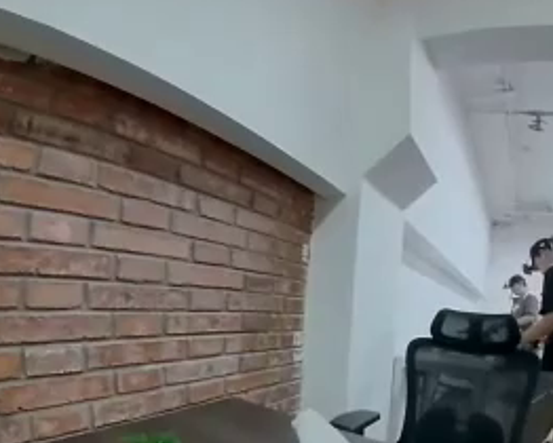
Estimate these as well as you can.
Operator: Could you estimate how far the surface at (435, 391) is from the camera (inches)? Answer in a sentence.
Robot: Measured from the camera, the surface at (435, 391) is 36.6 in away.
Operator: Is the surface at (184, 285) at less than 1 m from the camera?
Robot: yes
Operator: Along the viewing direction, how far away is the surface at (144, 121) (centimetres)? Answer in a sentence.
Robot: Along the camera's viewing axis, the surface at (144, 121) is 73.5 cm out.
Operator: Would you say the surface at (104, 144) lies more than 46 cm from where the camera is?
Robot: yes
